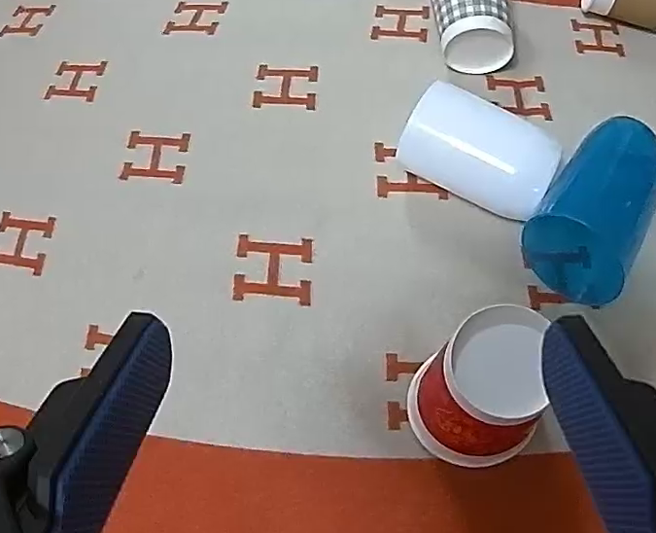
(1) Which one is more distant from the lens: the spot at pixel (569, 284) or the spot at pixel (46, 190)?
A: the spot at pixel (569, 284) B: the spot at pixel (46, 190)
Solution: B
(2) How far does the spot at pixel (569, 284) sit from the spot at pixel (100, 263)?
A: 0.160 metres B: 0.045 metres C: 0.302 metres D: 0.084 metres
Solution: C
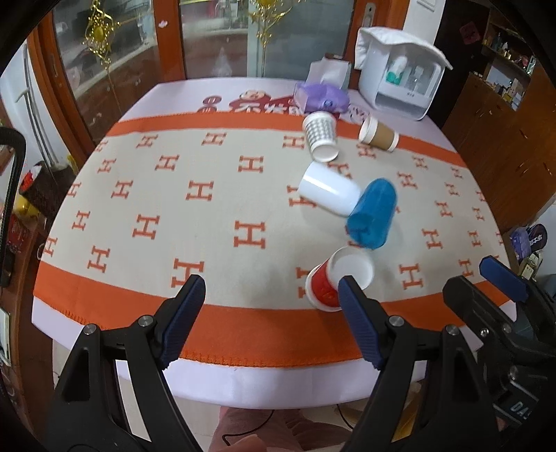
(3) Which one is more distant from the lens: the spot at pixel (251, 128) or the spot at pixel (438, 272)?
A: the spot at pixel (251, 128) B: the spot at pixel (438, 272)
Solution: A
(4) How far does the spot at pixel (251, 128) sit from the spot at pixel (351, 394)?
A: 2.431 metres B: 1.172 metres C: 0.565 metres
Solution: C
